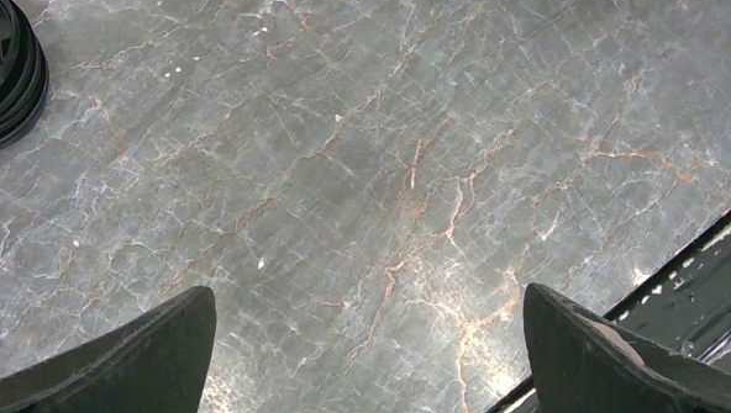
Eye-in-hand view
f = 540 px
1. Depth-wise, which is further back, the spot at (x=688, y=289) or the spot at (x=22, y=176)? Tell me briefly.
My answer is the spot at (x=688, y=289).
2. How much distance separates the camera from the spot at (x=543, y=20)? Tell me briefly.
That's 15.4 inches.
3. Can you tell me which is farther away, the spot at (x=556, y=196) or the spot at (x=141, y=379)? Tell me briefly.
The spot at (x=556, y=196) is more distant.
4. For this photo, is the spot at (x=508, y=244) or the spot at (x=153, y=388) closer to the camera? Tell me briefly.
It looks like the spot at (x=153, y=388) is nearer.
